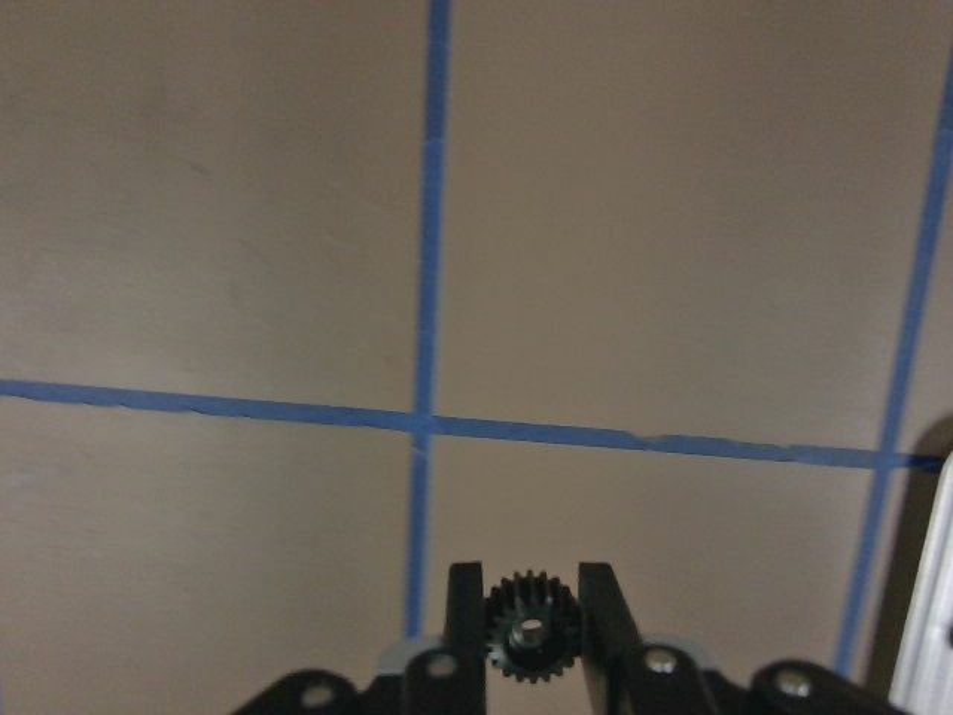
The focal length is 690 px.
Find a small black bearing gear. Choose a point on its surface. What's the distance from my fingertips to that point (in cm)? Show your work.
Where the fingertips would meet: pixel (530, 607), depth ≈ 16.0 cm
Small black bearing gear: pixel (530, 609), depth ≈ 14.1 cm
Forward = object depth − fingertip depth = 14.1 − 16.0 = -1.9 cm
Right of the fingertips ≈ -0.1 cm
Down from the fingertips ≈ -0.6 cm
Total distance = √(forward² + right² + down²) = √((-1.9)² + (-0.1)² + (-0.6)²) = 2.0 cm
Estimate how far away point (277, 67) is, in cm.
31.2
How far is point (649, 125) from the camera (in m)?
0.318
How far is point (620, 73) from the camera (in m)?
0.312
